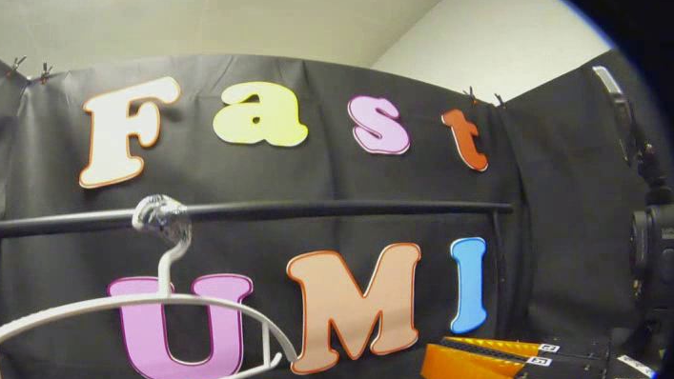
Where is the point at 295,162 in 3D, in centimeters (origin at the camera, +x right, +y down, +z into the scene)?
(-7.3, -5.6, 54.7)

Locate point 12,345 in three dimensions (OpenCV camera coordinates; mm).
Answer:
(-554, 293, 232)

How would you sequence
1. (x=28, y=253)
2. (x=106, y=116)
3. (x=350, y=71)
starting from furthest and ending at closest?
(x=350, y=71) > (x=106, y=116) > (x=28, y=253)

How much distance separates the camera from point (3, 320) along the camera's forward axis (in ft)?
0.799

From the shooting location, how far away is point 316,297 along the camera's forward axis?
0.461 m

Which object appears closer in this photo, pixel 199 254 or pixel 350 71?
pixel 199 254

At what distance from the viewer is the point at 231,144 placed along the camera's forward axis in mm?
524

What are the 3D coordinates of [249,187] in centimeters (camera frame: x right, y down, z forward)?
(-14.6, -0.6, 49.8)

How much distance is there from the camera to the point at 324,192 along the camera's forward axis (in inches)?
21.05

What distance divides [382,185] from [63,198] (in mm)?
612

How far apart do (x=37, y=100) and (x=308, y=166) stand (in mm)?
643

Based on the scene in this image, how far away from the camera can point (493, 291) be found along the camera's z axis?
1.995 ft

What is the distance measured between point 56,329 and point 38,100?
0.589m

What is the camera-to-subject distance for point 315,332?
1.460 ft

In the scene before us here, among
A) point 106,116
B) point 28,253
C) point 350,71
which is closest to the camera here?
point 28,253

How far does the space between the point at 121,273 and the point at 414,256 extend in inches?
20.74

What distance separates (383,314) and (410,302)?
2.53 inches

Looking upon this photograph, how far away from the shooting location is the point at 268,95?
59.3 cm

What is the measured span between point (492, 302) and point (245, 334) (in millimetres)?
547

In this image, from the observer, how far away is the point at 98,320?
0.333 metres

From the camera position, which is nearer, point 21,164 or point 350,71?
point 21,164

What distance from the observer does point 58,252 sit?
0.347m
